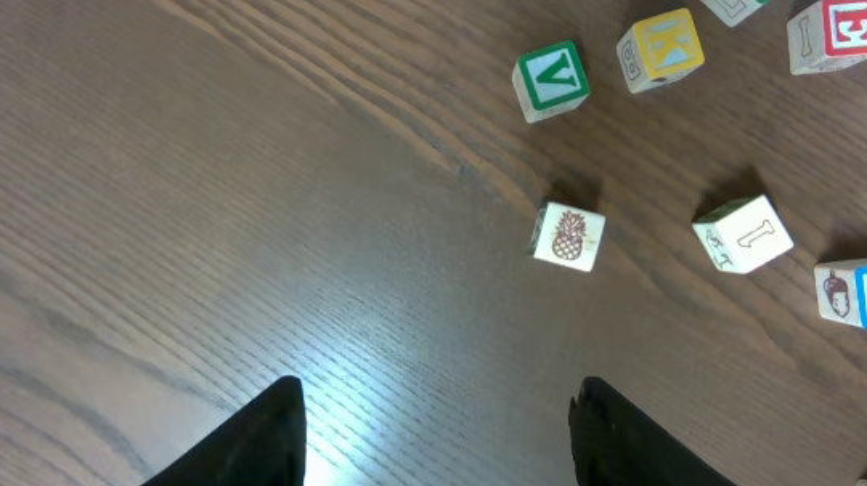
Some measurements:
| width of the pineapple block near 567,231 (millimeters) | 33 |
